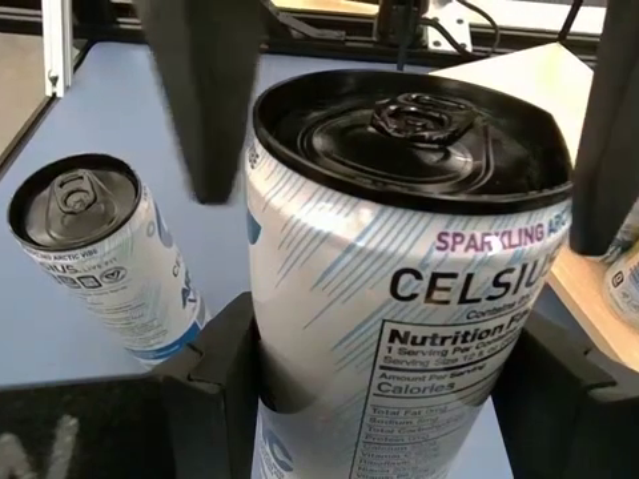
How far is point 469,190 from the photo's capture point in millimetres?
62

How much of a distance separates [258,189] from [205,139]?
0.011 metres

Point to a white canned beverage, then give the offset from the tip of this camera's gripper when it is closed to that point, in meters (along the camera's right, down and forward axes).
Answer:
(413, 268), offset (-0.003, -0.015, -0.051)

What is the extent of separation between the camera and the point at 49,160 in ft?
1.356

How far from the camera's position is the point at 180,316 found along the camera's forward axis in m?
0.246

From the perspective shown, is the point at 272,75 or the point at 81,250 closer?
the point at 81,250

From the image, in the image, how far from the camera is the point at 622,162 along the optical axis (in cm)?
6.3

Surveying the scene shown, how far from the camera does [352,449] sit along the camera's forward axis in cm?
8.3

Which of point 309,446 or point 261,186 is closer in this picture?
point 261,186

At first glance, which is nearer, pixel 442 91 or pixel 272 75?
pixel 442 91

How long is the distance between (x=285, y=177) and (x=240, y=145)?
0.045ft

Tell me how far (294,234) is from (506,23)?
59.1 cm

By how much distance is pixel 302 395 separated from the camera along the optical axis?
3.12 inches

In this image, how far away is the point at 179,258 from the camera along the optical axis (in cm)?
23.4

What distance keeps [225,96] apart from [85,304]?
18.3 cm

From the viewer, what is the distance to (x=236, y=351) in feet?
0.241

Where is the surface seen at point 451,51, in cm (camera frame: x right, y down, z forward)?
(15.2, -21.6, 48.7)

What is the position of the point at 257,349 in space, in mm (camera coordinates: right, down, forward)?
(-12, 22, 85)
